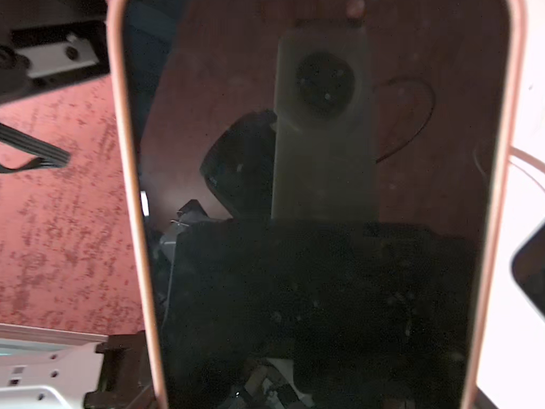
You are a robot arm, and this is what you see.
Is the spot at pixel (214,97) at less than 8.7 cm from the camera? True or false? true
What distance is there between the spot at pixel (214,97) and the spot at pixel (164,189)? It comes to 2.1 cm.
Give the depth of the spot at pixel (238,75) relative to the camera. 6.4 cm.
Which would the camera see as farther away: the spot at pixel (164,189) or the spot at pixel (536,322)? The more distant is the spot at pixel (536,322).
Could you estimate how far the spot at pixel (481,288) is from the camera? That's 7.4 cm.
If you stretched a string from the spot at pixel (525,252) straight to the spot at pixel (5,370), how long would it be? Roughly 41.6 cm.
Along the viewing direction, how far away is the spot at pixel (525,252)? The spot at pixel (525,252) sits about 17.1 cm away.
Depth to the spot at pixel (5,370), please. Roughly 34.2 cm from the viewpoint.
